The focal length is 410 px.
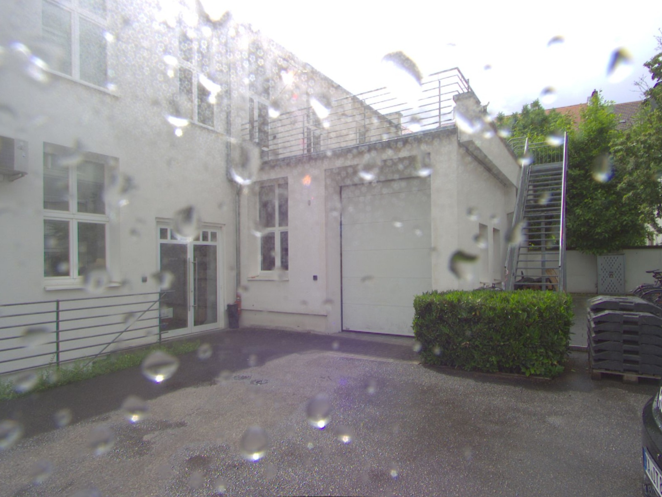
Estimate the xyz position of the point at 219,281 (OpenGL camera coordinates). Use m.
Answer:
(-2.88, -0.82, -10.31)

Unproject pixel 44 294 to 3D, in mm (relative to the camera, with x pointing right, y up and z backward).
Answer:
(-4885, -750, -6763)

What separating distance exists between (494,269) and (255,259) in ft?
20.5

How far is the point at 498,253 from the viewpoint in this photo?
11680mm

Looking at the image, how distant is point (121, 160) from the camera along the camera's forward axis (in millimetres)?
8041

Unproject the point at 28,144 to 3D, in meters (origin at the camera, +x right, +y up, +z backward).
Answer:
(-4.79, 1.58, -6.31)

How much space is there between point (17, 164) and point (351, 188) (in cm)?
643

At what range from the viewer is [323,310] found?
30.3 feet

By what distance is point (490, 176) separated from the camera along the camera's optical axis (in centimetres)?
1037

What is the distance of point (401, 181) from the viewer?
29.8 ft

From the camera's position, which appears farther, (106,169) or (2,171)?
(106,169)

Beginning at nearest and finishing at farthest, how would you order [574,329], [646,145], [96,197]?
[574,329] < [96,197] < [646,145]

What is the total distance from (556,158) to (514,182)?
6321mm

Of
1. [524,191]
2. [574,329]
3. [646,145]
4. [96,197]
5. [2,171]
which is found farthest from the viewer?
[524,191]

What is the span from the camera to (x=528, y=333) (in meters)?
5.28

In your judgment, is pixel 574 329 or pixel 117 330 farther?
pixel 117 330

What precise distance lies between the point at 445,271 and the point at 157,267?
6009mm

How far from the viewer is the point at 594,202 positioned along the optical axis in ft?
50.9

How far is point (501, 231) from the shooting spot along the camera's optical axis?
38.4 feet

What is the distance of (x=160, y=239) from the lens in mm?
8874

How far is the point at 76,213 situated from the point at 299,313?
5026 millimetres

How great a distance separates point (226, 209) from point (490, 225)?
672cm

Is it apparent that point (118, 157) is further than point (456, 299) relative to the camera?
Yes
